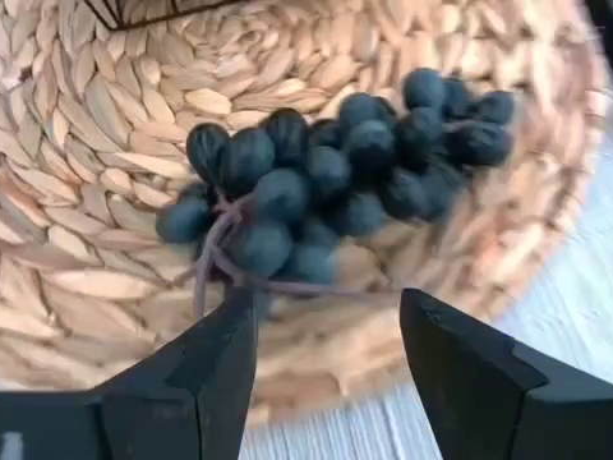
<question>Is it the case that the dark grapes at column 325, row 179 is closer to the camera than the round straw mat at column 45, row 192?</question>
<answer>Yes</answer>
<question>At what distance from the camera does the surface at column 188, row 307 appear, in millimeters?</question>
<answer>Maybe 158 mm.</answer>
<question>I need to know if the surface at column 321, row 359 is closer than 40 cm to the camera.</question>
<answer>Yes</answer>
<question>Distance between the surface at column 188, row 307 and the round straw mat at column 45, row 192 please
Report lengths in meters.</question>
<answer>Roughly 0.084 m.</answer>
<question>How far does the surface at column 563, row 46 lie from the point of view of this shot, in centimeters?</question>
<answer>20.6 cm, roughly.</answer>
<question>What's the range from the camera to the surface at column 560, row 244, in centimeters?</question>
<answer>The depth is 18.1 cm.</answer>
